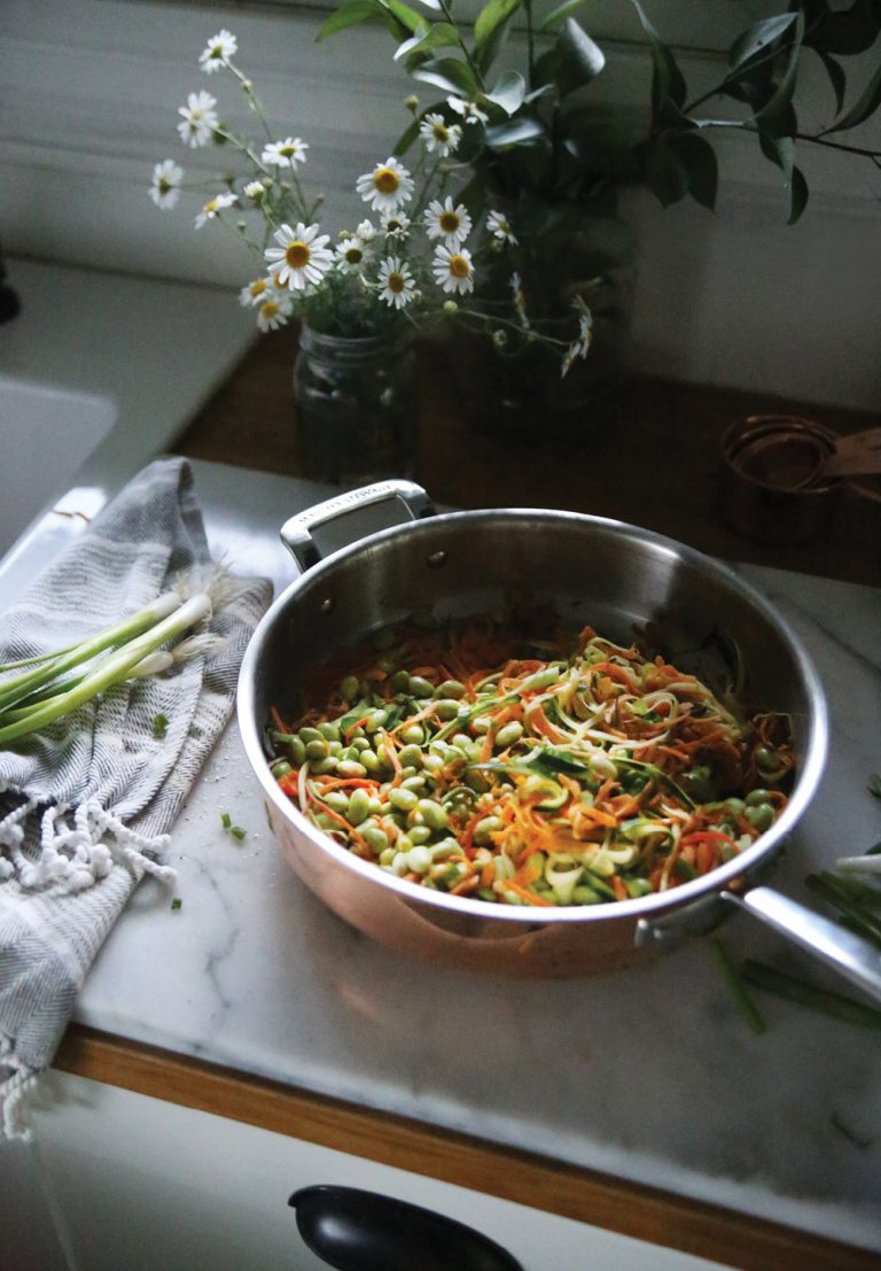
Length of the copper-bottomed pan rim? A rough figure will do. Approx. 296 mm.
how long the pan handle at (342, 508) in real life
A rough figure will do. Approx. 88 mm.
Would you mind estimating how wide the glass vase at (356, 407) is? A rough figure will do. Approx. 79 mm.
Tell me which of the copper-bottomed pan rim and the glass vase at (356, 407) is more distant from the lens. The glass vase.
